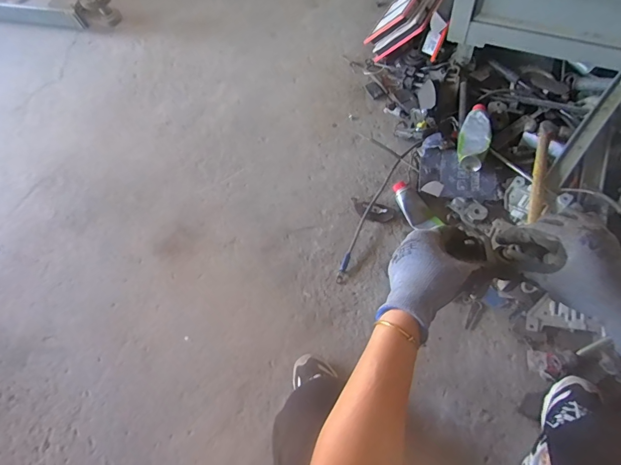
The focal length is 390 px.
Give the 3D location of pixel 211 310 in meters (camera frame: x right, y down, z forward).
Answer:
(-0.256, 0.202, 1.012)

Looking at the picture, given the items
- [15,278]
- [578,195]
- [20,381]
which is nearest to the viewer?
[578,195]

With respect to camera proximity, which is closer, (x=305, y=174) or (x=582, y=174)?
(x=582, y=174)

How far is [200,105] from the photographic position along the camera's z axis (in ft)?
4.291

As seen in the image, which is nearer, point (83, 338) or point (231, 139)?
point (83, 338)

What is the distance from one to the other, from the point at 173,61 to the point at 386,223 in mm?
986

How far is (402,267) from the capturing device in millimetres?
419

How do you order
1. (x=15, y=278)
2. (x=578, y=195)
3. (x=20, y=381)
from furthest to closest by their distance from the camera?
(x=15, y=278) > (x=20, y=381) > (x=578, y=195)

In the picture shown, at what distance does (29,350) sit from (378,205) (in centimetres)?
99.9

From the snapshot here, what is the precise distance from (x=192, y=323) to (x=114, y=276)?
0.278 m

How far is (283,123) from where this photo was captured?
1.219 meters

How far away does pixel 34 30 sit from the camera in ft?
5.044

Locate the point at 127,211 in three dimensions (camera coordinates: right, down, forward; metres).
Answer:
(-0.549, -0.064, 1.174)

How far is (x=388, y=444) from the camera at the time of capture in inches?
13.67

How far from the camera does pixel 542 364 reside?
2.787ft

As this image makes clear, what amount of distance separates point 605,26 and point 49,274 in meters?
1.572

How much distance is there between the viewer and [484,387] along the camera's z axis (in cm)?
85.4

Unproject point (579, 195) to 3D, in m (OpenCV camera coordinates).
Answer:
(0.596, -0.082, 0.868)

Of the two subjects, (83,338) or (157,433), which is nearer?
(157,433)

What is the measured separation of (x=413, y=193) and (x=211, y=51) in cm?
92.4

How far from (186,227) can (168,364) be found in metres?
0.375

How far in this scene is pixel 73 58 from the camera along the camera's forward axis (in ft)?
4.871

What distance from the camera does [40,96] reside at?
140.9 cm
